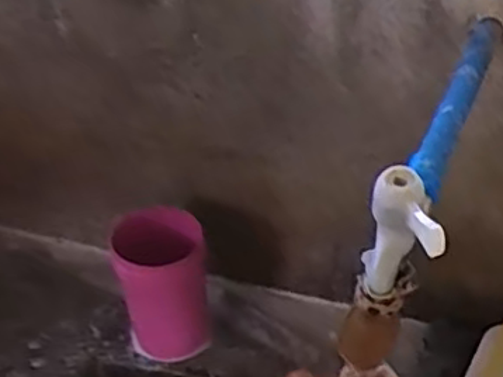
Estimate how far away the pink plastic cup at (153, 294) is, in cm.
80.7
